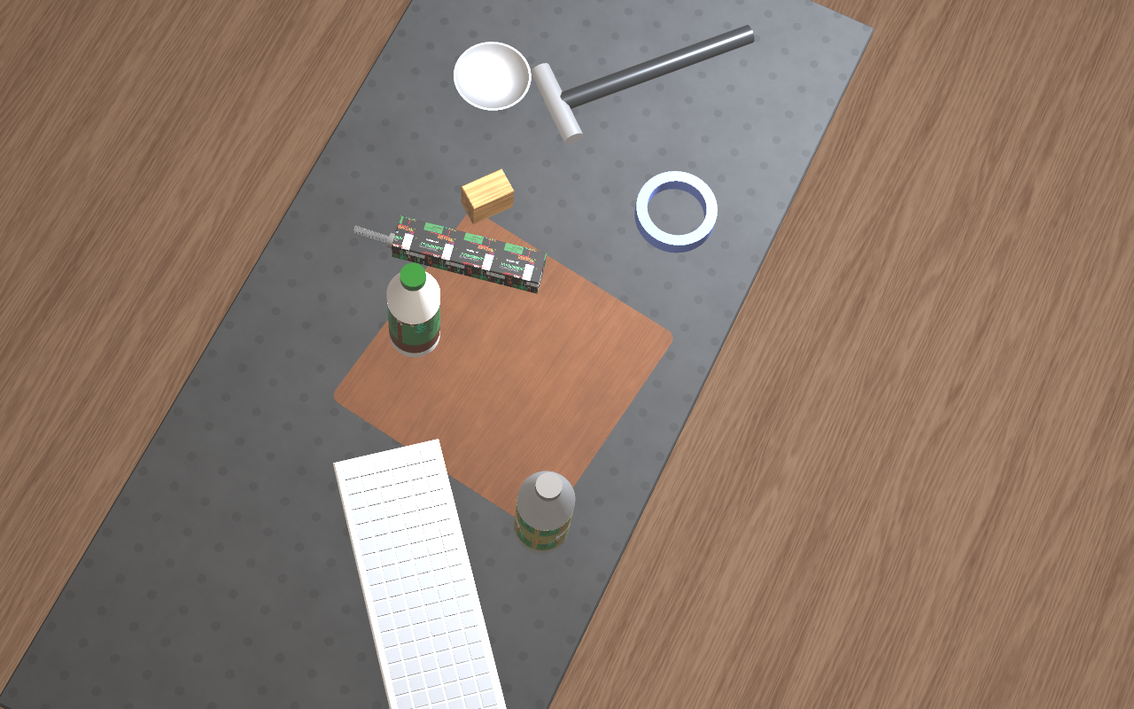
* **measured depth of the surface at 961,211:** 3.41 metres
* **viewer distance to the box at 469,254:** 2.39 metres
* **more distant of the surface at 904,673 / the surface at 382,144:** the surface at 904,673
* **nearest pick (the surface at 478,200, the surface at 889,159):** the surface at 478,200
* **the surface at 1030,624 vs the bottle at 544,512 depth delta:** 0.97 metres
